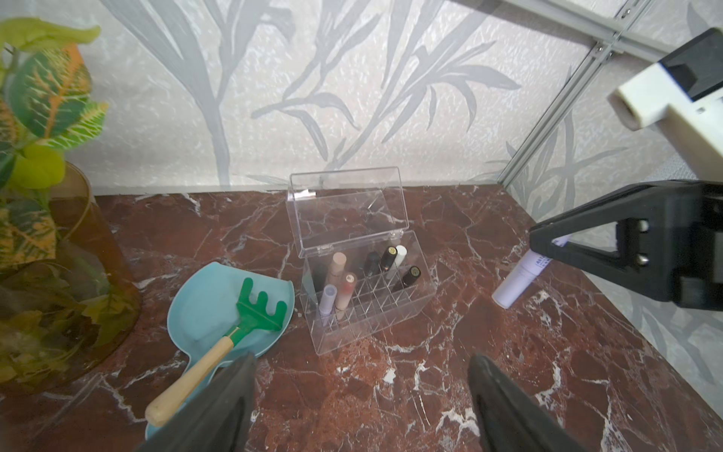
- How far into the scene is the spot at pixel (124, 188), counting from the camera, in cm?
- 44.2 cm
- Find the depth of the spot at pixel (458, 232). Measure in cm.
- 58.6 cm
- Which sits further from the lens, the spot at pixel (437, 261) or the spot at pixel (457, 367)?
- The spot at pixel (437, 261)
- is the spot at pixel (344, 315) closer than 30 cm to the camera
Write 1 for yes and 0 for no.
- 0
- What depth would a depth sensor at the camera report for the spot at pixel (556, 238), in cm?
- 19.8 cm
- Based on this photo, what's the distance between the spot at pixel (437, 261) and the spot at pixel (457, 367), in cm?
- 18.7 cm
